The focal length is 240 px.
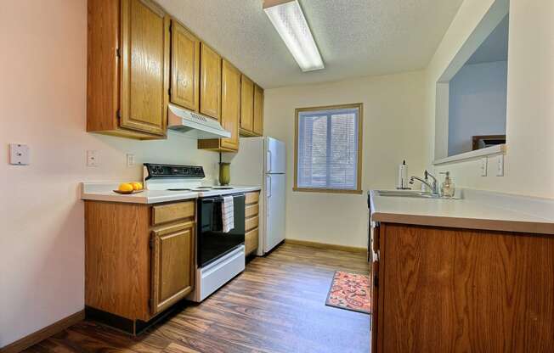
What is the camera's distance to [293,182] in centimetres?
370

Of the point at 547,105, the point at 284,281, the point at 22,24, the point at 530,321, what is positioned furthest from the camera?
the point at 284,281

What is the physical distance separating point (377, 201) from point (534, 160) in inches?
25.4

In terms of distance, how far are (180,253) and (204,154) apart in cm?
151

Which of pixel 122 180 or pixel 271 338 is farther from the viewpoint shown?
pixel 122 180

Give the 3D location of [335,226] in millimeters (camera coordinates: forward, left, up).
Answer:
(3469, -833, -723)

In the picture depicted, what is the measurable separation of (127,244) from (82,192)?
535mm

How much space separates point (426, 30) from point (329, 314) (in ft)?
8.61

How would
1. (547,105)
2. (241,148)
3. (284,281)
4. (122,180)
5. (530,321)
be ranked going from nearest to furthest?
(530,321), (547,105), (122,180), (284,281), (241,148)

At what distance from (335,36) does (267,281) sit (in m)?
2.48

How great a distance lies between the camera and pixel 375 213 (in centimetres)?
88

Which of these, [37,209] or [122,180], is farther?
[122,180]

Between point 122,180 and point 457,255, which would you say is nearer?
point 457,255

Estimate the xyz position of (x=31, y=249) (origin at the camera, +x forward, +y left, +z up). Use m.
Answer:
(1.49, 1.51, -0.45)

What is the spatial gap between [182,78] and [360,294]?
257cm

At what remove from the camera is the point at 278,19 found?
6.54ft

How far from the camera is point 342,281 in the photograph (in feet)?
7.95

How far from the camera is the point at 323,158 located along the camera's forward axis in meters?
3.60

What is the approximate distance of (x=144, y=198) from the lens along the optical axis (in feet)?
5.01

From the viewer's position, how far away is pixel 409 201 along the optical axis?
1.38m

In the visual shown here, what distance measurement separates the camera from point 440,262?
82 centimetres

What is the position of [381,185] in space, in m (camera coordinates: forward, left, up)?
(3.26, -1.40, -0.12)

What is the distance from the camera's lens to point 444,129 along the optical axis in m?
2.47
